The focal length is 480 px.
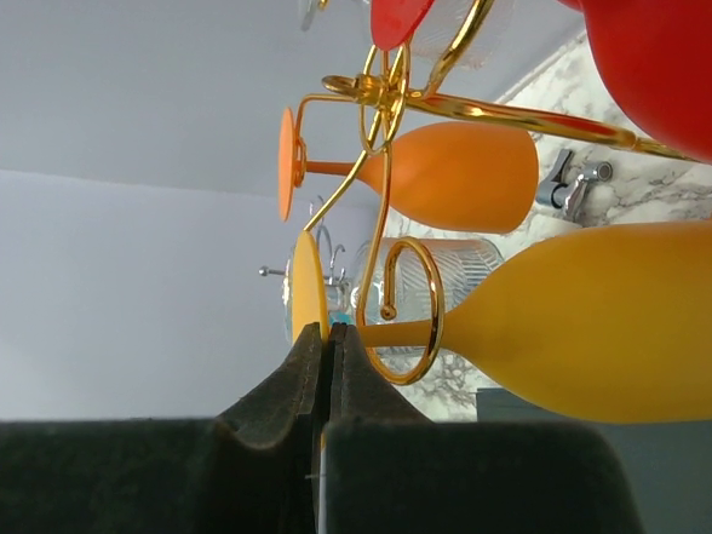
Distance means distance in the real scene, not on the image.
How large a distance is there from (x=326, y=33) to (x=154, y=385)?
0.72 meters

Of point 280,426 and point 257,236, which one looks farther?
point 257,236

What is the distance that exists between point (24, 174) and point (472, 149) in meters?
0.96

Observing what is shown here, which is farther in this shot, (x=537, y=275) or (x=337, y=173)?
(x=337, y=173)

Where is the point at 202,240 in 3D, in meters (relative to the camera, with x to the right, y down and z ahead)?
(-0.326, -0.057, 1.008)

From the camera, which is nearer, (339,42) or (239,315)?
(339,42)

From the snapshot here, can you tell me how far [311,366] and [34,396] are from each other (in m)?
0.98

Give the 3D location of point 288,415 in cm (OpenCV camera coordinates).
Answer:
(-1.1, 2.4, 7.7)

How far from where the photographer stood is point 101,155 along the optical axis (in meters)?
0.87

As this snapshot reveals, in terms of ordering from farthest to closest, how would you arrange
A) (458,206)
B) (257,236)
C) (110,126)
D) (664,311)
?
1. (257,236)
2. (110,126)
3. (458,206)
4. (664,311)

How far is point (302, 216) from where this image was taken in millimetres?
1089

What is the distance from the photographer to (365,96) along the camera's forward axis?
0.21 m

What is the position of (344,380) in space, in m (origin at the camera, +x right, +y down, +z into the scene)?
(-0.002, 0.023, 0.094)

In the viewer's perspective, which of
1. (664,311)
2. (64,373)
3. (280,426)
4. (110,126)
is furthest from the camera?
(64,373)

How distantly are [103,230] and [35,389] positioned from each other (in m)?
0.32

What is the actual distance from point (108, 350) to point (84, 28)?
58.9 cm

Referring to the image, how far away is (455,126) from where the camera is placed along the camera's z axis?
0.33m

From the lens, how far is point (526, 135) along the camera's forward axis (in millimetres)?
328

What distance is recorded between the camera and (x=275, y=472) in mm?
46

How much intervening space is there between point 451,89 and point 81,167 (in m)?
0.71

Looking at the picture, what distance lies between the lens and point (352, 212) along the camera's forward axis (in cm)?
113.6

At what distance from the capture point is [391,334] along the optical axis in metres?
0.15

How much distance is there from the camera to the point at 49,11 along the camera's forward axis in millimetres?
531
